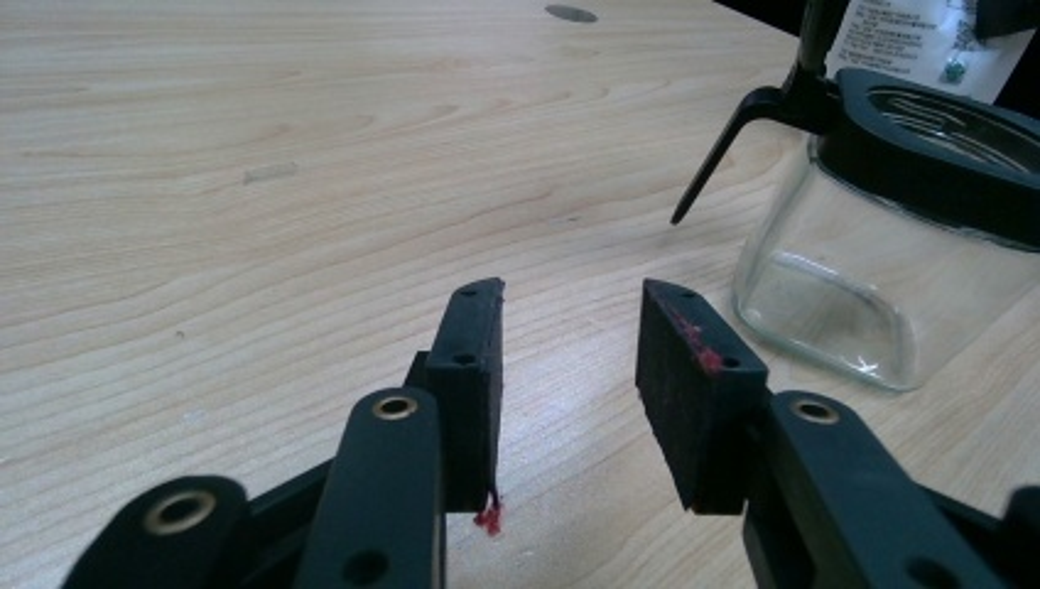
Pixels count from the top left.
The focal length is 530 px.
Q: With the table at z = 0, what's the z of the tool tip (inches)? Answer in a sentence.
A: The drop is 2.0 inches.
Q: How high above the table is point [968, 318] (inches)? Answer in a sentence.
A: Its height is 1.6 inches.
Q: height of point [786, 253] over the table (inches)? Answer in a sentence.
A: Its height is 1.5 inches.
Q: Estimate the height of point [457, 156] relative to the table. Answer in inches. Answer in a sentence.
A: Its height is 0.0 inches.
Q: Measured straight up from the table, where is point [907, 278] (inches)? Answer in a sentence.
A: Its height is 1.9 inches.
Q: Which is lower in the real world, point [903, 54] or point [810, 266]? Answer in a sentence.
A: Point [810, 266] is lower.
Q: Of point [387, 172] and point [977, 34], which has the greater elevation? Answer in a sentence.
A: Point [977, 34] is higher.
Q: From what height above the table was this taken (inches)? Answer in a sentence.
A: It's 5.2 inches up.
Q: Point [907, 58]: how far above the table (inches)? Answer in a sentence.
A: Its height is 2.5 inches.
